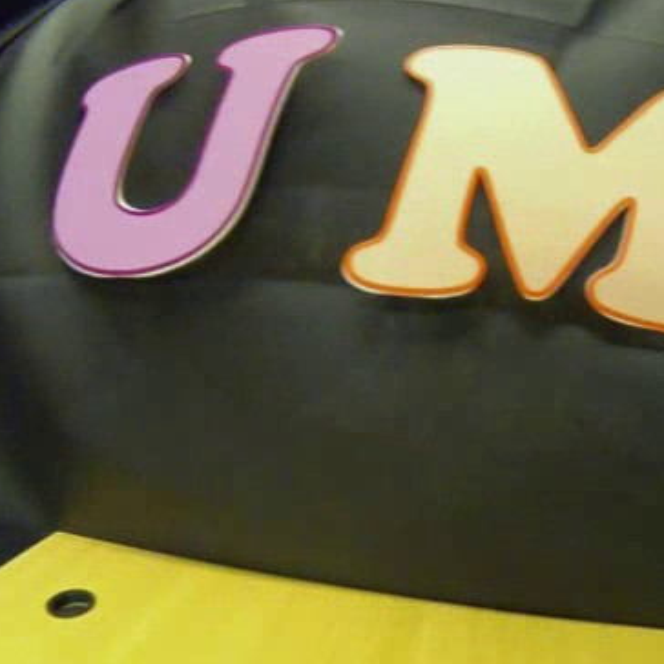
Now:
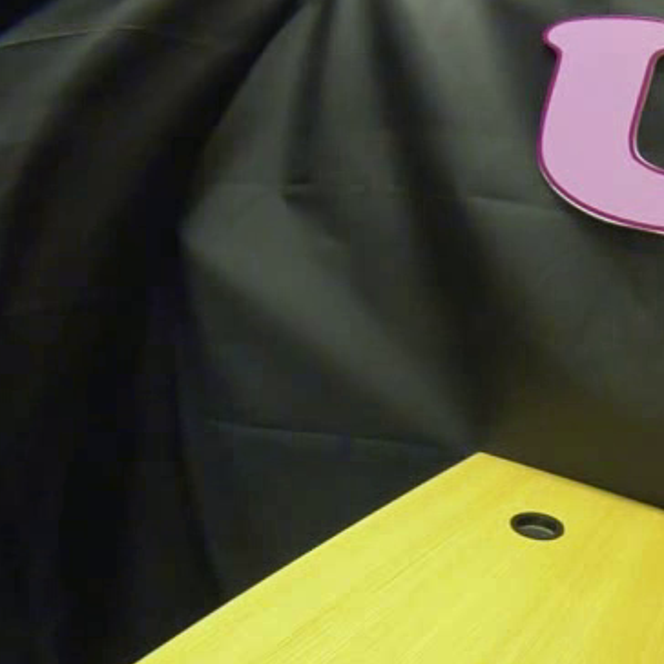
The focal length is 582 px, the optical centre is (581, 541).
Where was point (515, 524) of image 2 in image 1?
[52, 605]
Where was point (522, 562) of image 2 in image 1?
[43, 638]
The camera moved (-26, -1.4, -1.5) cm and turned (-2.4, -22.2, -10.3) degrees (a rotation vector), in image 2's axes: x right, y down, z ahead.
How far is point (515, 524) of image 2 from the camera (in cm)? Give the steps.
Same point in image 1: (52, 605)
Lens distortion: too large to triangulate
Depth by eye ≈ 55.9 cm
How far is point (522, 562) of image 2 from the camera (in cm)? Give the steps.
Same point in image 1: (43, 638)
Lens distortion: too large to triangulate
Depth by eye ≈ 50.4 cm
